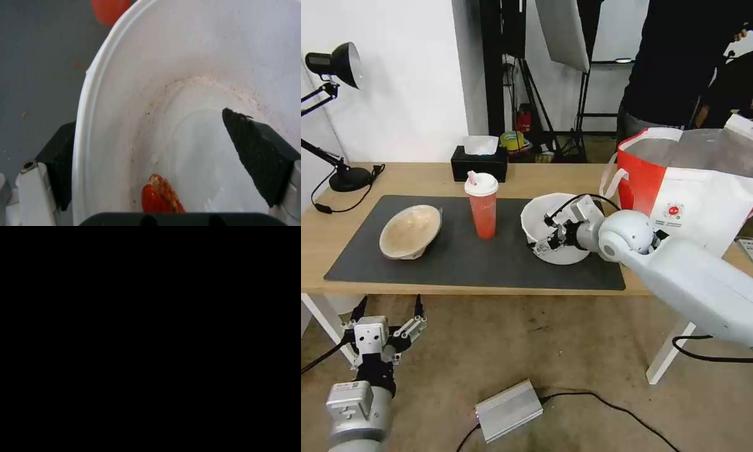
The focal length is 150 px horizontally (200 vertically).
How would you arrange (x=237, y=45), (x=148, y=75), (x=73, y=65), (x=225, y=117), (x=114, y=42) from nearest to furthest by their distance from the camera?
(x=114, y=42), (x=225, y=117), (x=148, y=75), (x=237, y=45), (x=73, y=65)

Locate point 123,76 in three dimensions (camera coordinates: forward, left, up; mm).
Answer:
(110, 19, 20)

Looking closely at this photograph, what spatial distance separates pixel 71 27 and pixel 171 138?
0.602ft

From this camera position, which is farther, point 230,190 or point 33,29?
point 33,29

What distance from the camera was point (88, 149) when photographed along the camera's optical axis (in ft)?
0.25

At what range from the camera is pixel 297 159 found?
0.07 meters

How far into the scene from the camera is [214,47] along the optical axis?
16.9cm

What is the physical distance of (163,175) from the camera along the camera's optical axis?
0.15 metres

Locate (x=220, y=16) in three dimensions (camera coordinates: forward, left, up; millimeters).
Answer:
(151, -70, 72)

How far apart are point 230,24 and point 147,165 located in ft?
0.45

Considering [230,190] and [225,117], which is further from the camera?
[230,190]

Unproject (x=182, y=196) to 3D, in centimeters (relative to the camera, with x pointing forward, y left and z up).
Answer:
(15.1, -3.2, -6.2)

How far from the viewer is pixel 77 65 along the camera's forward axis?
196 mm

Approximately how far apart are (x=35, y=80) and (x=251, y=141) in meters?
0.22

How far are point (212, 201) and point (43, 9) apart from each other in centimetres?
29.5

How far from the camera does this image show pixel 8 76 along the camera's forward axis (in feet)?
0.59

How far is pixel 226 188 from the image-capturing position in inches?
6.25

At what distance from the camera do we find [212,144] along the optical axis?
17.2 cm

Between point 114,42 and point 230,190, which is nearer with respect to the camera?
point 114,42

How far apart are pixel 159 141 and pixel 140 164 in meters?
0.03

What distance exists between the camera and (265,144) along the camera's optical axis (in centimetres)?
8.3

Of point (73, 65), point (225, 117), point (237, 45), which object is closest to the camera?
point (225, 117)

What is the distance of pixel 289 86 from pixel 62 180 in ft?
0.70
